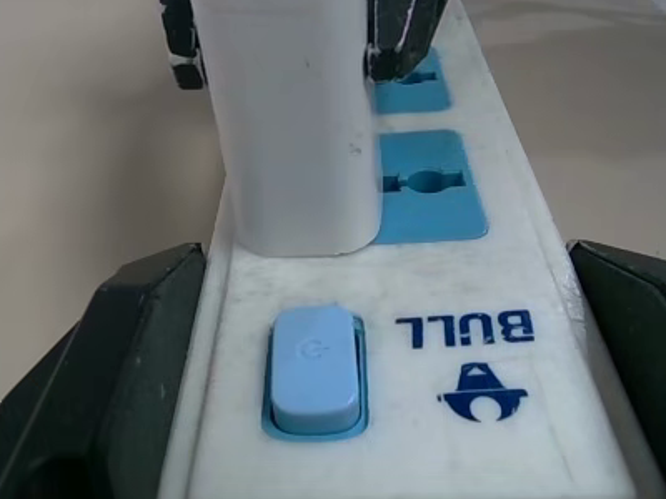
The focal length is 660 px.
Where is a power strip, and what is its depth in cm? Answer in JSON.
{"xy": [478, 498], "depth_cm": 7.0}
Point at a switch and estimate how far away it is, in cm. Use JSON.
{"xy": [315, 386], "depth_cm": 7.7}
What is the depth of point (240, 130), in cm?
9.2
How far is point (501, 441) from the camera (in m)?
0.074
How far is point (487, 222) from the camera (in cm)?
10.5
